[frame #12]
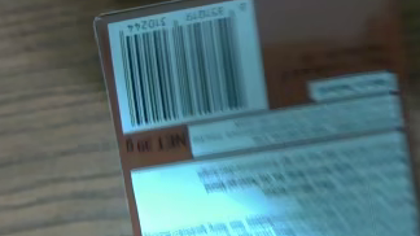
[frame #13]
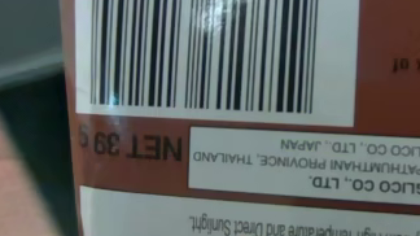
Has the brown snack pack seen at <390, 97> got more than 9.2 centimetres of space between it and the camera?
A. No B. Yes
A.
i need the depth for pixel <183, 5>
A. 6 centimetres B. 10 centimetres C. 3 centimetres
A.
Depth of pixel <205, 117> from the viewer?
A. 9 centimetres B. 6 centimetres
B.
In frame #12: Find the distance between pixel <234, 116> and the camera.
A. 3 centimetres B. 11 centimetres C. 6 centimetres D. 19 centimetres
B.
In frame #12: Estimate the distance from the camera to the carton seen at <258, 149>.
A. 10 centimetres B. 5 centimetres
A.
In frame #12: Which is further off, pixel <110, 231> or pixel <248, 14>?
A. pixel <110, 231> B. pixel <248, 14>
A.
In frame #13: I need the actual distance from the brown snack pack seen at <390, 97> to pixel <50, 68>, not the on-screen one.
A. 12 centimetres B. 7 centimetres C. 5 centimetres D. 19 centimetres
A.
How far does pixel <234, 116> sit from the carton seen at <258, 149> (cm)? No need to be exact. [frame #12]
1 centimetre.
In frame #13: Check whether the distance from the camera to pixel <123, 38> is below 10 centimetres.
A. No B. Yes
B.
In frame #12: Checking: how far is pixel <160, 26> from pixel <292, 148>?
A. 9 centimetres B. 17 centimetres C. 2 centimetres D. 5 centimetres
D.
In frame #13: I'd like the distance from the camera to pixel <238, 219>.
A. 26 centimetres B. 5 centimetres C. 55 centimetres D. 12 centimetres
B.
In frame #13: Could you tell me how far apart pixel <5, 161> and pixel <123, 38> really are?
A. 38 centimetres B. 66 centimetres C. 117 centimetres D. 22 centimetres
D.
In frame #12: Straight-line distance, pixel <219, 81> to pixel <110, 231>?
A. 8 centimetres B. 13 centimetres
A.
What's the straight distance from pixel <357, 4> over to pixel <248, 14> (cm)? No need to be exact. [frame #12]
3 centimetres.
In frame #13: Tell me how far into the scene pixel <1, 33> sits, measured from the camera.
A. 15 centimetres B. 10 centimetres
A.
